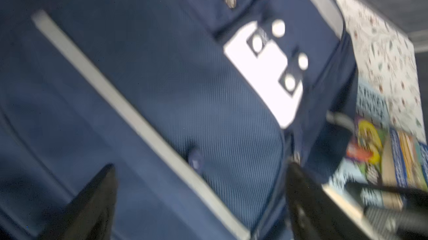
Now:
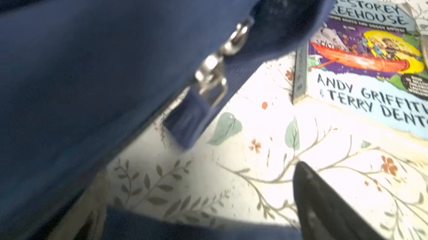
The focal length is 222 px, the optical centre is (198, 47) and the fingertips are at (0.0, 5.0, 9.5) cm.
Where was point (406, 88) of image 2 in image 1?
[364, 174]
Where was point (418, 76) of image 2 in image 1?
[374, 166]
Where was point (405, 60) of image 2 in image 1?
[372, 152]
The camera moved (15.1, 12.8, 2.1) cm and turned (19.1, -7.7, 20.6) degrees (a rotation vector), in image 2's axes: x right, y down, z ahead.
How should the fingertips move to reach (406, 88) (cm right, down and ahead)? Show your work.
Match in image 1: (364, 174)
Lens distortion: small, but non-square pixels can throw off triangulation
Depth by eye ≈ 21.1 cm
Right of the camera ≈ 19.9 cm
Down from the camera ≈ 3.7 cm
From the fingertips = (right, down, depth) - fingertips = (19.9, 3.7, 21.1) - (0.0, 5.0, 9.5) = (19.9, -1.3, 11.6) cm
Between the fingers? no
